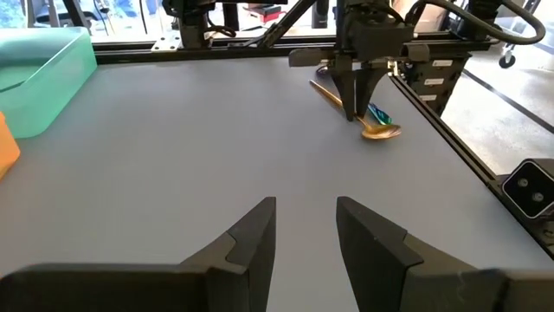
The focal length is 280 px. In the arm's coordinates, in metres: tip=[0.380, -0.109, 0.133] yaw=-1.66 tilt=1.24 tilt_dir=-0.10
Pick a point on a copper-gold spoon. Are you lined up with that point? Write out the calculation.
Copper-gold spoon: at (382, 131)
Where the gripper would land if lowered straight down: below the image
Offset right in the image ≈ 0.126 m
Offset up in the image ≈ 0.238 m
Image right, in the arm's axes = (cos(yaw), sin(yaw)) = (cos(-1.66), sin(-1.66)) = (-0.089, -0.996)
Image up, in the arm's axes = (-sin(yaw), cos(yaw)) = (0.996, -0.089)
Move = offset right × image right + offset up × image up = 0.126 × (-0.089, -0.996) + 0.238 × (0.996, -0.089) = (0.226, -0.147) m
Goal = tip + move = (0.380, -0.109) + (0.226, -0.147) = (0.606, -0.256) m
Length of the move = √(0.226² + (-0.147)²) = 0.270 m
Lined up (within 0.02 m)? 0.270 ≥ 0.02, so no
